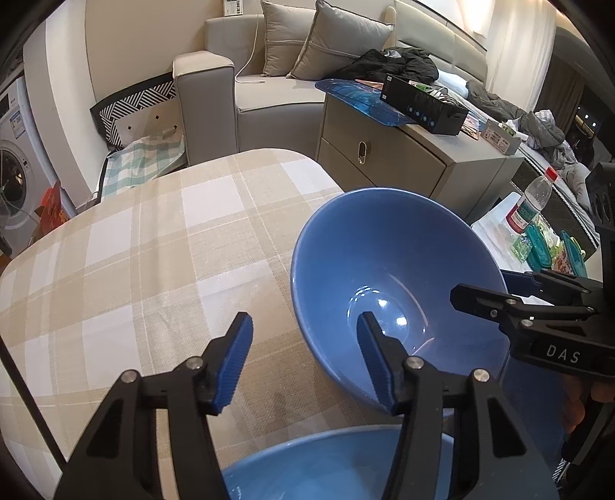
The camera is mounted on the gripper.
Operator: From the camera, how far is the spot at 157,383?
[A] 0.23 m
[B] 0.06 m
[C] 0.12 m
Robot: B
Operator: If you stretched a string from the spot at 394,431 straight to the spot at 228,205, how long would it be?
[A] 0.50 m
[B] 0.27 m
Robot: B
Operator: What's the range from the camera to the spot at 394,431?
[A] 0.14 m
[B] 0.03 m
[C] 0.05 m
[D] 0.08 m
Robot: D
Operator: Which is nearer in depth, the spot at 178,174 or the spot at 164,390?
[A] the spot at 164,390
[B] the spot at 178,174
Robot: A
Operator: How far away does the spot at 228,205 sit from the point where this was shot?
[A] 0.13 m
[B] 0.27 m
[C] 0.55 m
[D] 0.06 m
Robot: B
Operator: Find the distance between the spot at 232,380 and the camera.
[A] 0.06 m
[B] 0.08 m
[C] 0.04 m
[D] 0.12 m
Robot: B
